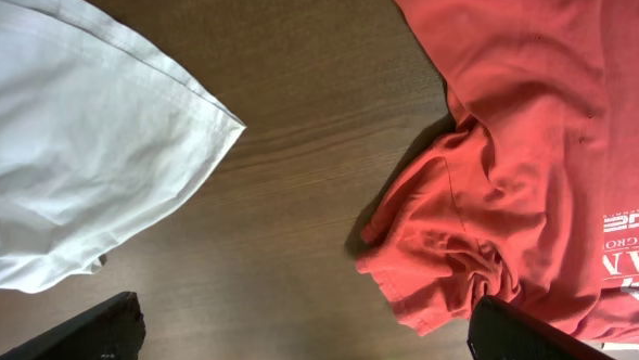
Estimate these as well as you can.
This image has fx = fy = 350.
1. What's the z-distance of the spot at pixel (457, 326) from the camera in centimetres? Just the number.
36.7
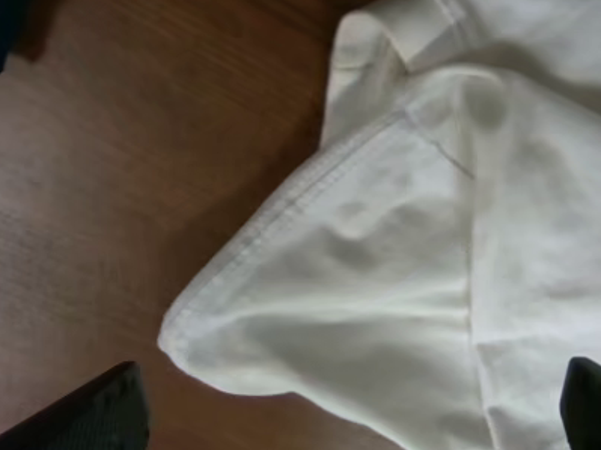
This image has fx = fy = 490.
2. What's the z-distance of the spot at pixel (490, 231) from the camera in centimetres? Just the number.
17.4
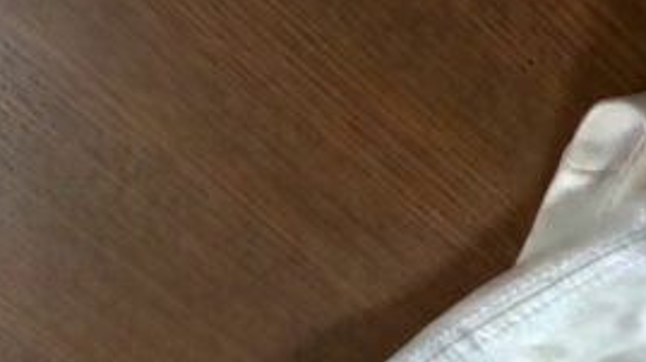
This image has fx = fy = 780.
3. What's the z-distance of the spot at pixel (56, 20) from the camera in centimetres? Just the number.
20.3
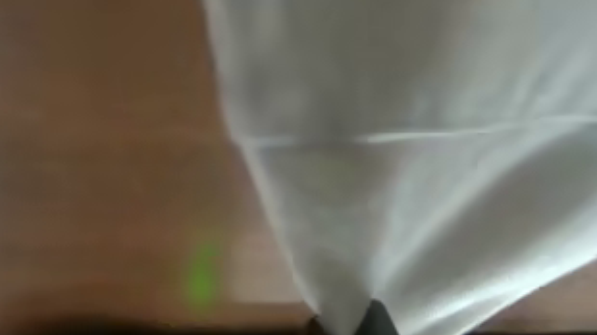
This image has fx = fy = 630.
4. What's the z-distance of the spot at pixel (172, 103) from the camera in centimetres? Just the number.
21.4
